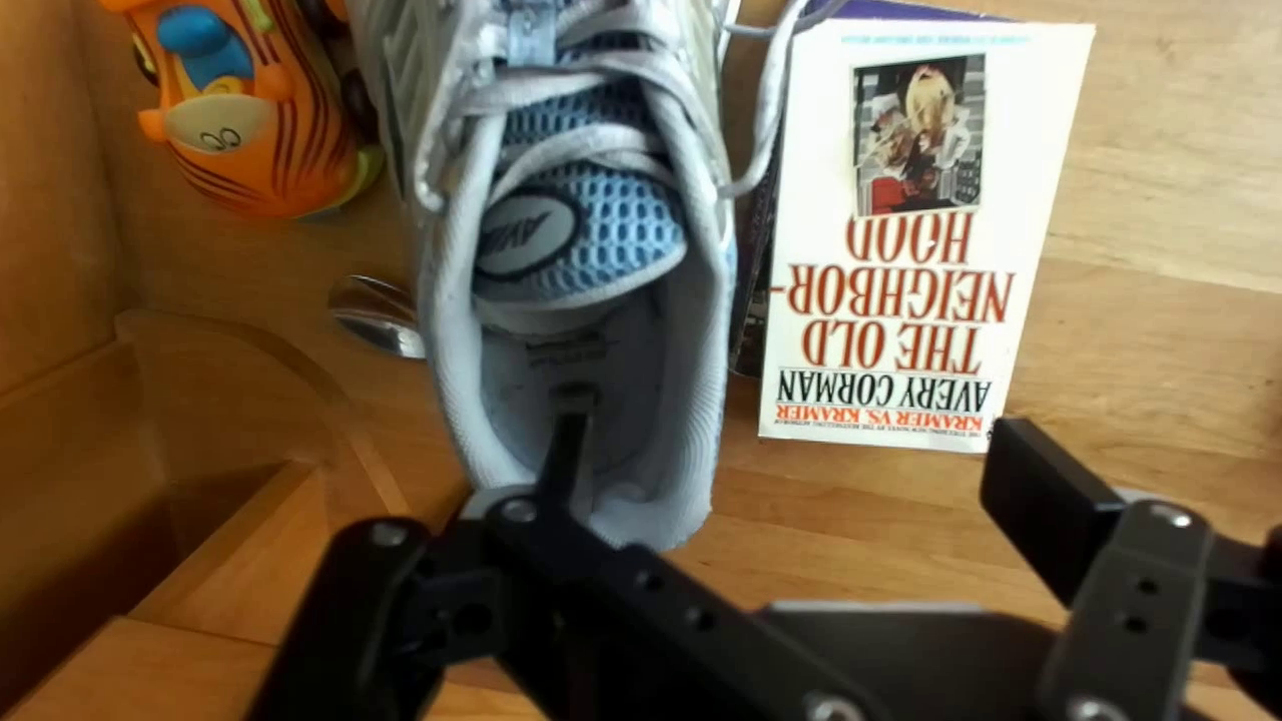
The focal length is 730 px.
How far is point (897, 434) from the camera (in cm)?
33.2
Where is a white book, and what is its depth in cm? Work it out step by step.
Pixel: (921, 270)
Opposite edges: (775, 212), (1042, 245)
Size in pixels = √((1042 − 775)² + (245 − 212)²) = 269 px
Real size ≈ 10.6 cm
Depth = focal length × real size ÷ size in pixels = 730 × 10.6 ÷ 269 = 28.8 cm
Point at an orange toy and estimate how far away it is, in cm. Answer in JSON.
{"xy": [241, 120], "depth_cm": 29.8}
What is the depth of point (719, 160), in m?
0.16
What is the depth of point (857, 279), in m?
0.30
